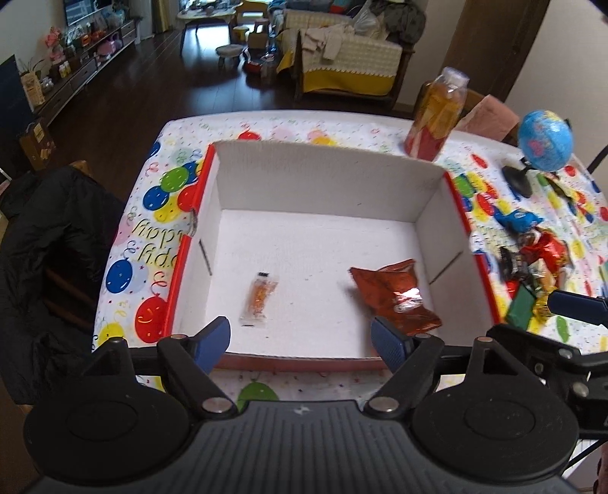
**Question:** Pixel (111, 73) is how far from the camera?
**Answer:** 212.6 centimeters

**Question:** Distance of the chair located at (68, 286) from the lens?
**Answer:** 38.2 centimeters

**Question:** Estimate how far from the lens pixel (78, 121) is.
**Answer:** 160.5 centimeters

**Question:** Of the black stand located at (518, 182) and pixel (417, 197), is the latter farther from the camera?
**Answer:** No

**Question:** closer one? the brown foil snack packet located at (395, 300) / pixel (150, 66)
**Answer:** The brown foil snack packet located at (395, 300)

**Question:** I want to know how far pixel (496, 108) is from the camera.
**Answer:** 73.4 centimeters

